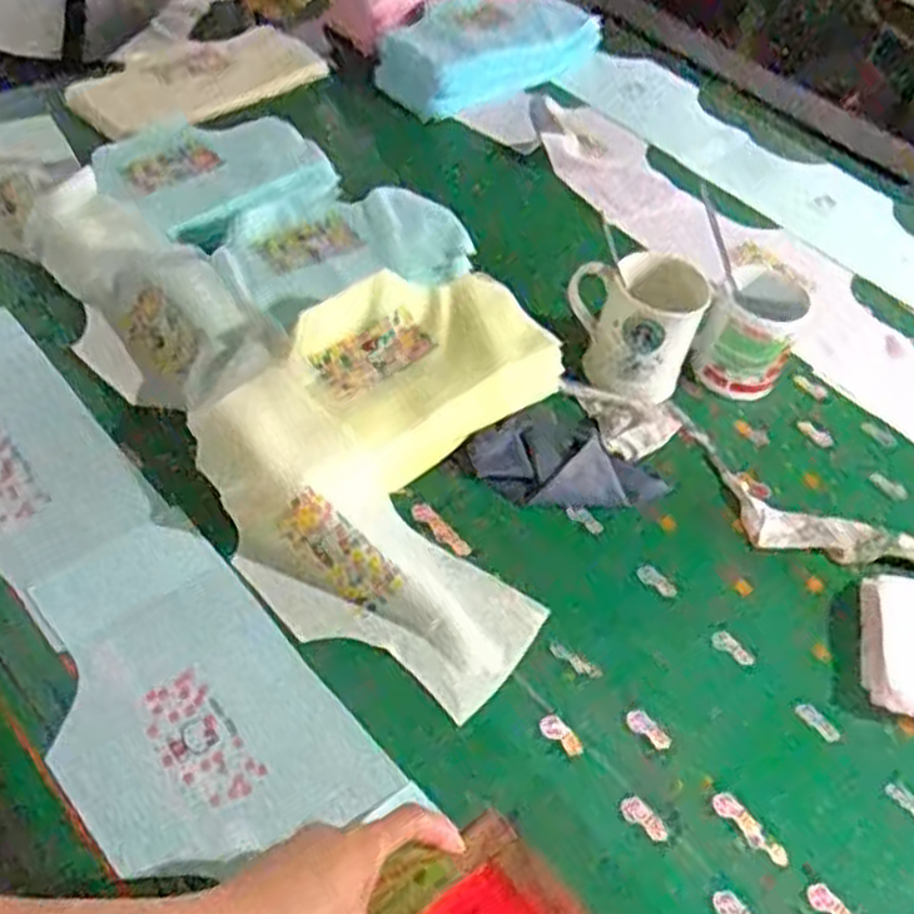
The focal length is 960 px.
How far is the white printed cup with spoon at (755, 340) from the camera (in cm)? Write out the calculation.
Opposite edges: (780, 272), (717, 394)
True size across the view: about 12.7 cm
Apparent size = sqrt((780 - 717)^2 + (394 - 272)^2) = 137 px
Distance from the camera = focal length * true size / apparent size = 960 * 12.7 / 137 = 89.0 cm
